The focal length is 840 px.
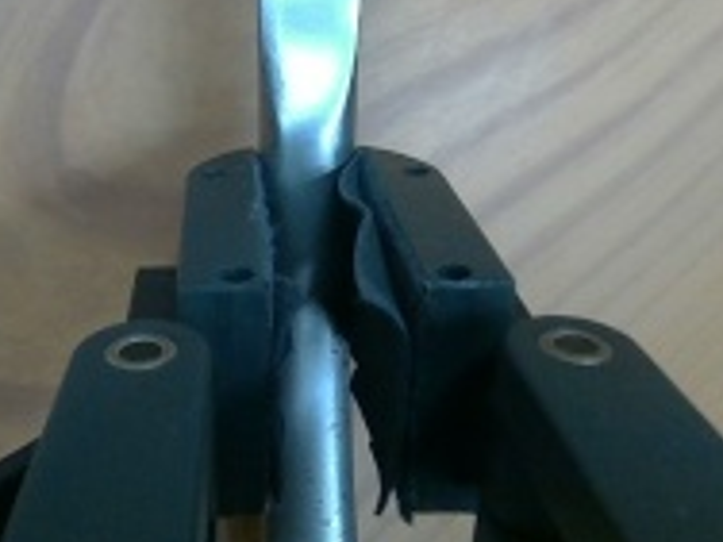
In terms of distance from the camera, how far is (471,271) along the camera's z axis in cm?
8.1

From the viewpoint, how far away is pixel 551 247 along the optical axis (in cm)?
13.9

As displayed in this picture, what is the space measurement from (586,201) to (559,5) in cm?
3.1

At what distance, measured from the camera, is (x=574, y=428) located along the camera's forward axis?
0.222 ft

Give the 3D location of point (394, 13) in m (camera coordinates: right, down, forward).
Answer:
(0.004, -0.038, 0.124)

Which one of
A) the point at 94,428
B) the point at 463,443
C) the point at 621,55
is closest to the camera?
the point at 94,428

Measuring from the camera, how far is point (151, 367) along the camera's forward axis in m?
0.071

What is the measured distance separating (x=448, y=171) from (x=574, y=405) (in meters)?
0.066

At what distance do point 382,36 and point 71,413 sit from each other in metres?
0.079

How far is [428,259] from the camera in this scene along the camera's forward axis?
8.2 cm

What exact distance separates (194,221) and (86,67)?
3.5 centimetres

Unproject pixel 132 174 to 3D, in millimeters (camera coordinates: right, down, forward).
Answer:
(-31, -13, 112)

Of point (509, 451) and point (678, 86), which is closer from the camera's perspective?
point (509, 451)

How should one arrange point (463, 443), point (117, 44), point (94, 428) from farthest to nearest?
point (117, 44) → point (463, 443) → point (94, 428)

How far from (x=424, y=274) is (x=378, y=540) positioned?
67 millimetres

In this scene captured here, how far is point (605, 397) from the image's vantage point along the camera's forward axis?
72 mm

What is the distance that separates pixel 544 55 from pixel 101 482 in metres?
0.102

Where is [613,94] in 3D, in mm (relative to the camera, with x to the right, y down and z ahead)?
(40, -29, 140)

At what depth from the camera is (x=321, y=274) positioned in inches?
3.92

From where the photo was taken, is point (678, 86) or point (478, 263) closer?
point (478, 263)

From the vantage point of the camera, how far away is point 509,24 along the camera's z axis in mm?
132

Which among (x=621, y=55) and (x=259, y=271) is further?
(x=621, y=55)

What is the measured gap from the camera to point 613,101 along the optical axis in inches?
5.53
